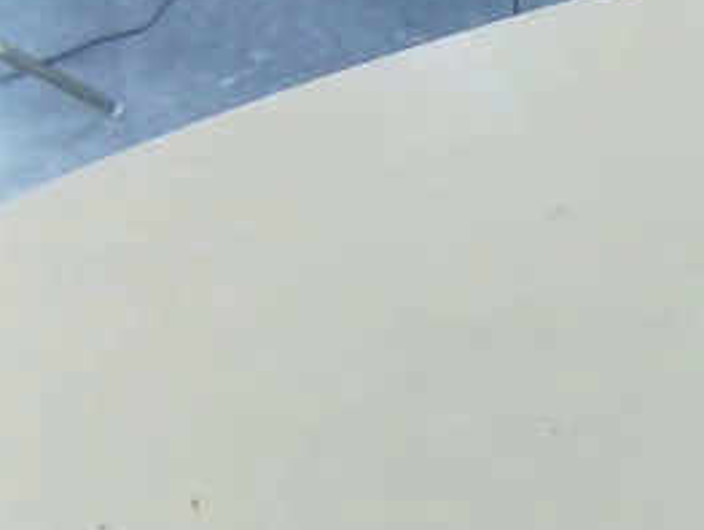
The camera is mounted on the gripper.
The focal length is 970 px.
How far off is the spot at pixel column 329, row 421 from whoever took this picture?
Approx. 313 mm.
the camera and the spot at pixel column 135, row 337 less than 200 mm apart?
No.
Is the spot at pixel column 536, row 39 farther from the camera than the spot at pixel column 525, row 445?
Yes.
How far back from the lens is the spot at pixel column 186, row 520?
Approx. 306 mm.
